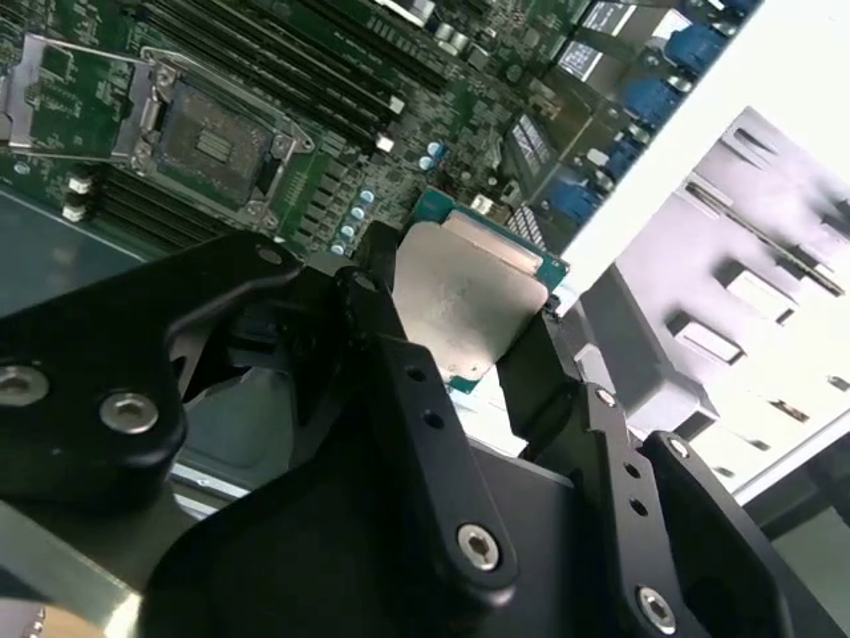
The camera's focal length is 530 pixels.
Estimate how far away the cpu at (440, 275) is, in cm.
14.8
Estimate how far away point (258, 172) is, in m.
0.315
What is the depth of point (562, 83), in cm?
24.5
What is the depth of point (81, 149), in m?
0.314
